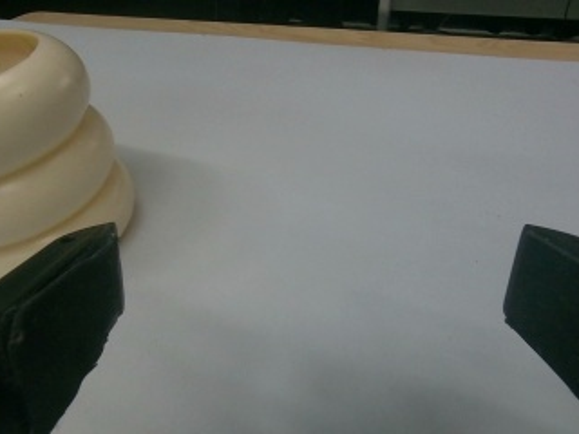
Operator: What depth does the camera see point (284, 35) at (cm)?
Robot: 47.4 centimeters, roughly.
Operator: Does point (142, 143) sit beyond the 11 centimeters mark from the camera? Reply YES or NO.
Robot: YES
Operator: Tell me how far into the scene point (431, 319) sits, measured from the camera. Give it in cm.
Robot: Point (431, 319) sits about 17.0 centimeters away.
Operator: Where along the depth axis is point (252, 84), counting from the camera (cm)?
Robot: I'd say 33.9 centimeters.
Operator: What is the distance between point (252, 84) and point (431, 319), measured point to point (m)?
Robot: The distance is about 0.250 meters.
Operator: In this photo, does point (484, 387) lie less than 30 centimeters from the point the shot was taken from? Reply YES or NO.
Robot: YES
